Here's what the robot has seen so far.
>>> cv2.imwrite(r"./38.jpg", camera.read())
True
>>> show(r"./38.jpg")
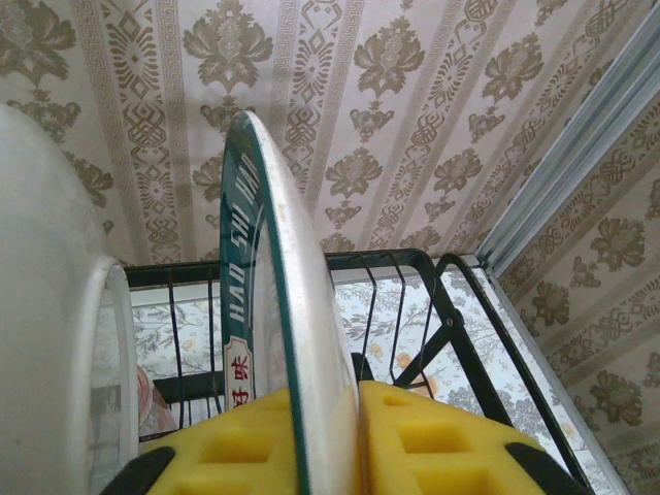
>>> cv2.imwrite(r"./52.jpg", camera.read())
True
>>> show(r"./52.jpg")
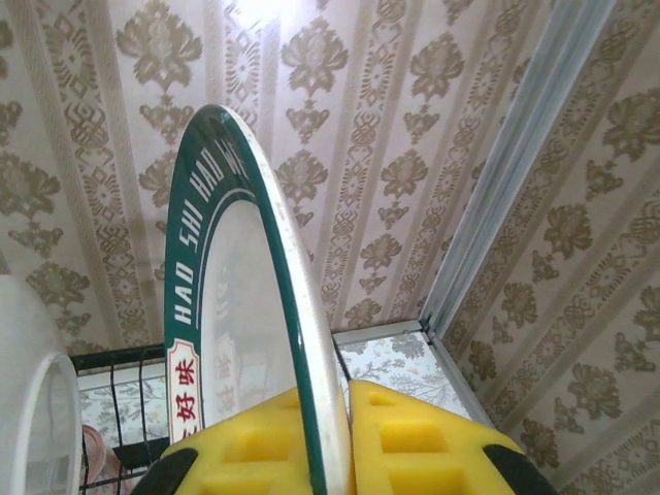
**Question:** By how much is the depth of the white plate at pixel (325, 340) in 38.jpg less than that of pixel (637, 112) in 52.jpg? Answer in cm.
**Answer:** 33.6

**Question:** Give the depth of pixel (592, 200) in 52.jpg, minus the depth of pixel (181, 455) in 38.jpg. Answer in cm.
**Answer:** 39.4

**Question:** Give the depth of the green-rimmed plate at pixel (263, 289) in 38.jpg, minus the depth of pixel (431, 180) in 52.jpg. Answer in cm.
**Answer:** -38.7

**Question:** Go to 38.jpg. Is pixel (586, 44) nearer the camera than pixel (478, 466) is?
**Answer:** No.

